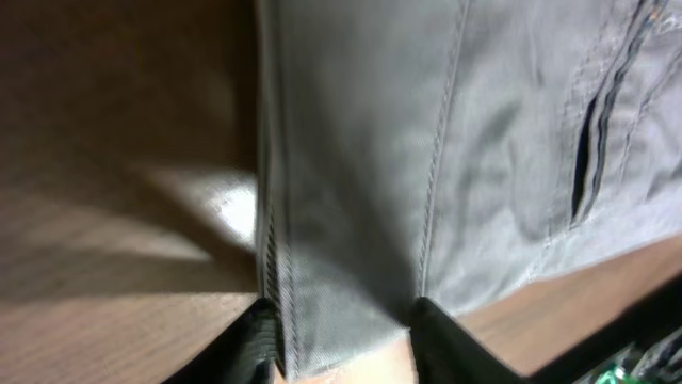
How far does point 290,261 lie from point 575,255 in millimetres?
157

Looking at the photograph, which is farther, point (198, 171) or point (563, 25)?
point (563, 25)

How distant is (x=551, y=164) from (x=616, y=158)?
42 mm

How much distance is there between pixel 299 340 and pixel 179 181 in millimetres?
57

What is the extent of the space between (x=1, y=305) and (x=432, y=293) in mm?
117

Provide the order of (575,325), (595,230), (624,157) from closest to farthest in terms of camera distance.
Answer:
(624,157) < (595,230) < (575,325)

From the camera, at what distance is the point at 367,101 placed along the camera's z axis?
0.080 meters

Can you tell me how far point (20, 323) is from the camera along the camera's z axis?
0.077 meters

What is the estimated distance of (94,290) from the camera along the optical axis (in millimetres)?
80

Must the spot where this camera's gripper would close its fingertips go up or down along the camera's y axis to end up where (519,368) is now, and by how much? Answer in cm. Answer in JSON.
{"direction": "down", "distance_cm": 9.8}

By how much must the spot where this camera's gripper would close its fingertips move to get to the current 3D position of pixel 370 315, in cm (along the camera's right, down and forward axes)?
(0.9, 0.4, 1.2)

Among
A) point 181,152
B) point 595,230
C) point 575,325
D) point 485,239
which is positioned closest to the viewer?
point 181,152

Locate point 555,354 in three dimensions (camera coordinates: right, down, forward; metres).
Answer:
(0.172, 0.131, 0.278)

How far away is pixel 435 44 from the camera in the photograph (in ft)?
0.269

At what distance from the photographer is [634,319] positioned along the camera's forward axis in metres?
0.308

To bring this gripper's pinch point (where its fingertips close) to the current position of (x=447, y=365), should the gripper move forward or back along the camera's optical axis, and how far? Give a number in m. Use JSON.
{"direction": "back", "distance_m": 0.030}

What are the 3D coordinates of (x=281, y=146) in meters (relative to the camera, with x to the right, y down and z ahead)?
(-0.014, -0.010, 0.076)

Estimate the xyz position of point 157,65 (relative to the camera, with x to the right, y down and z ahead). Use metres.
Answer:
(-0.033, -0.023, 0.061)

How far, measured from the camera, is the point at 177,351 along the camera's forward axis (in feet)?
0.336

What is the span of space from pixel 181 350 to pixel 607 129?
17.1 cm

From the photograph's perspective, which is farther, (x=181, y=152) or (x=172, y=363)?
(x=172, y=363)

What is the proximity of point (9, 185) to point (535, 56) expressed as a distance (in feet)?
0.423

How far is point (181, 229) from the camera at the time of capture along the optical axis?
8.1cm

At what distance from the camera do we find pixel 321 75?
72mm

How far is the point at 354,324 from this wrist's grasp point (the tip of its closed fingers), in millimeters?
13

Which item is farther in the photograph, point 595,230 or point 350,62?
point 595,230

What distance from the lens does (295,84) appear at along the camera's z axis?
71 mm
